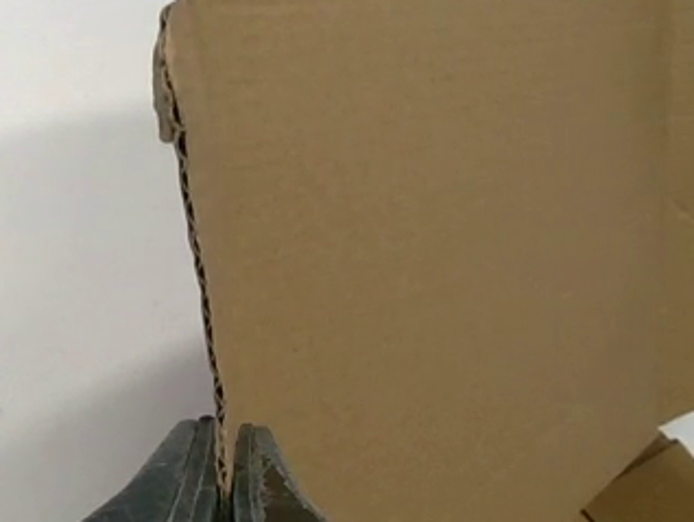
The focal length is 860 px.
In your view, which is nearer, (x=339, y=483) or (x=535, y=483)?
(x=339, y=483)

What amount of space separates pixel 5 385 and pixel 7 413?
0.041ft

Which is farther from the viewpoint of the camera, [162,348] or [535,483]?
[162,348]

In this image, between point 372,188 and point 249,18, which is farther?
point 372,188

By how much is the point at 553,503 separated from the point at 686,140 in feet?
0.43

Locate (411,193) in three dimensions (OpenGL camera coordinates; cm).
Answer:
(1.4, 1.5, -20.2)

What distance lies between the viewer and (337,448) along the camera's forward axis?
0.630 ft

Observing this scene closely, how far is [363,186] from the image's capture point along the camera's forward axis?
0.624 feet

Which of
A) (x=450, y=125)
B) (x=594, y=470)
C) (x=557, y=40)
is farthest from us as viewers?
(x=594, y=470)

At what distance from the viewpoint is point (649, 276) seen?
30.9 centimetres

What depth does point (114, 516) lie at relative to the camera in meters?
0.09

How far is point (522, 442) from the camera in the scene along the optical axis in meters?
0.26

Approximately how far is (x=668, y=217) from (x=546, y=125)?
0.09m

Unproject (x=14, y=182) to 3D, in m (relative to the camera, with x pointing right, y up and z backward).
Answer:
(-0.150, 0.036, -0.376)

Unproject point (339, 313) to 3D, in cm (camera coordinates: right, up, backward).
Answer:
(-0.2, -1.2, -18.9)

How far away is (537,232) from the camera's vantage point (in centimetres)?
24.7

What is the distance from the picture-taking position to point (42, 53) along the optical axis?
43.4 cm

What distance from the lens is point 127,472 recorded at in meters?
0.32

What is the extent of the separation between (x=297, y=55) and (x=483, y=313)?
0.09 metres

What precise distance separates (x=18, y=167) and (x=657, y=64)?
0.872ft

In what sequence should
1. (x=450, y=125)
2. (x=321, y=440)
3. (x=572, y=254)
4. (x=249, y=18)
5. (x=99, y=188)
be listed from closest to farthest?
(x=249, y=18), (x=321, y=440), (x=450, y=125), (x=572, y=254), (x=99, y=188)

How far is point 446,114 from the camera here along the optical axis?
0.684ft

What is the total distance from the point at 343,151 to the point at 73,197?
0.24m
